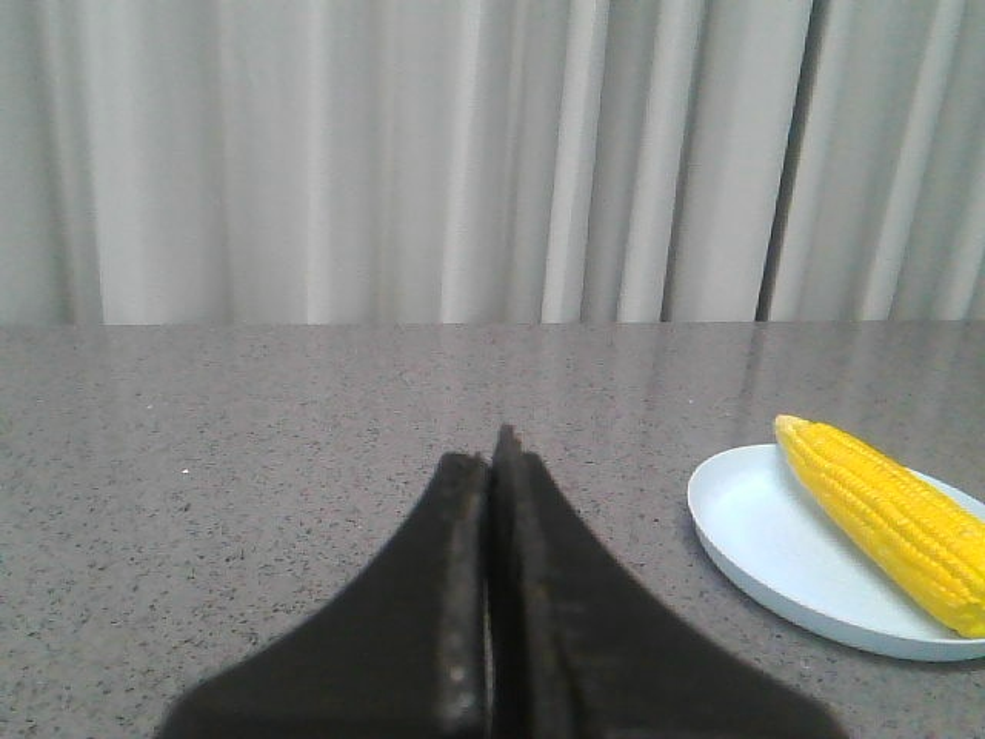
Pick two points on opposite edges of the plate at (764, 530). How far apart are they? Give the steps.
Physical span ≈ 15.4 cm
Opposite edges: (702, 464), (911, 660)
Span in pixels = sqrt((911 - 702)^2 + (660 - 464)^2) = 287 px
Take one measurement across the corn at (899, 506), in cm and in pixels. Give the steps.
Physical span ≈ 5.1 cm
Opposite edges: (861, 548), (922, 481)
Span in pixels = sqrt((922 - 861)^2 + (548 - 481)^2) = 91 px
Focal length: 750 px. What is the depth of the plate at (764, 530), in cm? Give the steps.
Distance = focal length * physical span / span in pixels = 750 * 15.4 / 287 = 40.2 cm
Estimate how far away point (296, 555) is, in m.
0.400
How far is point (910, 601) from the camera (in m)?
0.389
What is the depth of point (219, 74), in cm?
67.4
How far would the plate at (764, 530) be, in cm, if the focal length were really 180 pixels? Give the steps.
Distance = focal length * physical span / span in pixels = 180 * 15.4 / 287 = 9.7 cm
